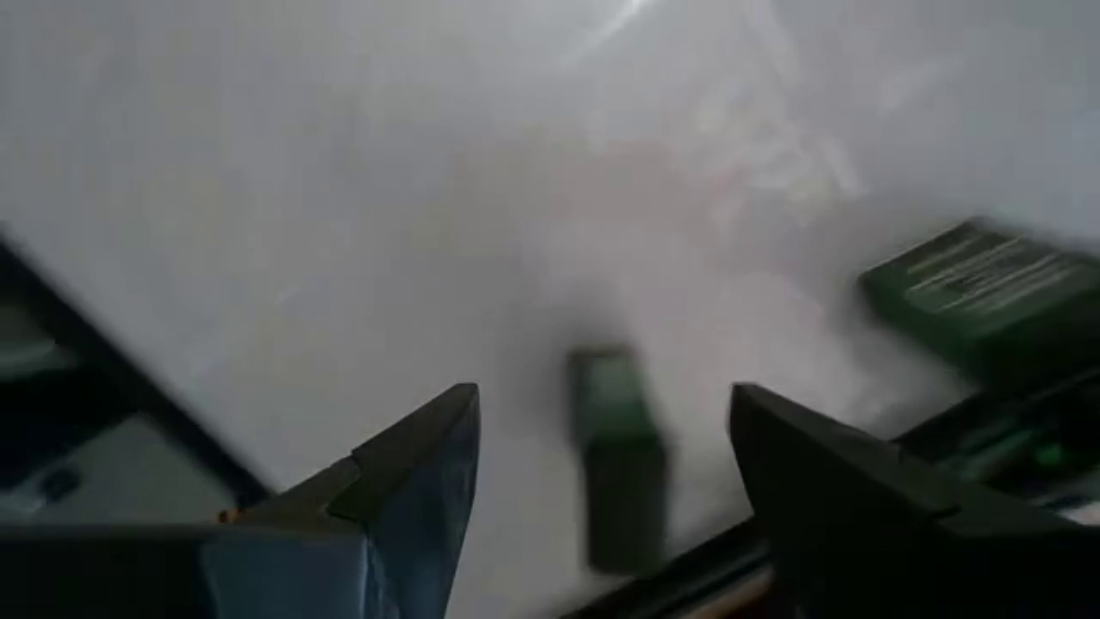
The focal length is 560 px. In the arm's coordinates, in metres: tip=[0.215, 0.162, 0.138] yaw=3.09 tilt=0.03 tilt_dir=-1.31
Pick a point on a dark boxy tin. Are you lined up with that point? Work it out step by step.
Dark boxy tin: pixel (621, 456)
Going straight down, the gripper lands at: (583, 248)
Gap right in the picture ≈ 0.011 m
Gap up in the picture ≈ -0.054 m
Picture right, in the arm's axes = (cos(yaw), sin(yaw)) = (cos(3.09), sin(3.09)) = (-0.999, 0.052)
Picture up, in the arm's axes = (-sin(yaw), cos(yaw)) = (-0.052, -0.999)
Move = gap right × picture right + gap up × picture up = 0.011 × (-0.999, 0.052) + (-0.054) × (-0.052, -0.999) = (-0.008, 0.055) m
Goal = tip + move = (0.215, 0.162) + (-0.008, 0.055) = (0.207, 0.217) m
Length of the move = √((-0.008)² + 0.055²) = 0.056 m
Lined up (within 0.02 m)? 0.056 ≥ 0.02, so no
